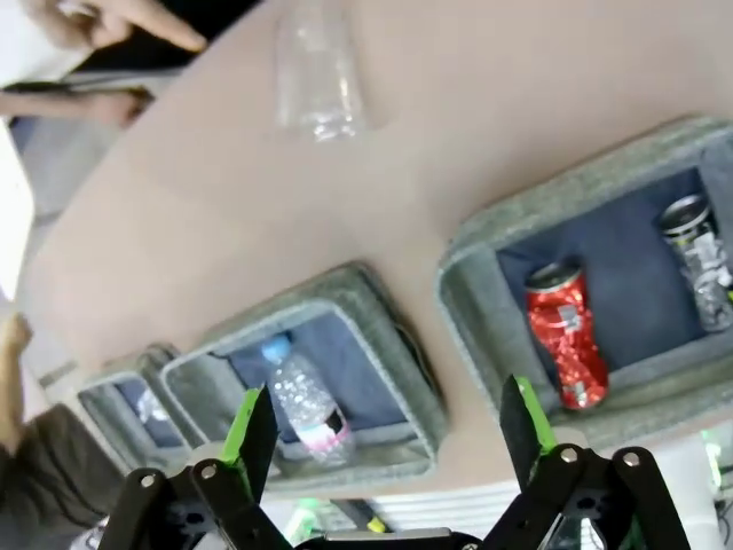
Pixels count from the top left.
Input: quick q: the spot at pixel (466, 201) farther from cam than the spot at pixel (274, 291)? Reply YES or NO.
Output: NO.
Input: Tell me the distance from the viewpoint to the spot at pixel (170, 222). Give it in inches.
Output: 19.1 inches.
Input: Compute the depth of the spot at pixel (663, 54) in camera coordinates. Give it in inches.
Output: 9.4 inches.
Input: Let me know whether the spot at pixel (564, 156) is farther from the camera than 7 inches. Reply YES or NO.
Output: YES.
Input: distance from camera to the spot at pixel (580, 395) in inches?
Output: 12.7 inches.
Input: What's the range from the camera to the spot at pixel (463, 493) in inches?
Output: 26.9 inches.
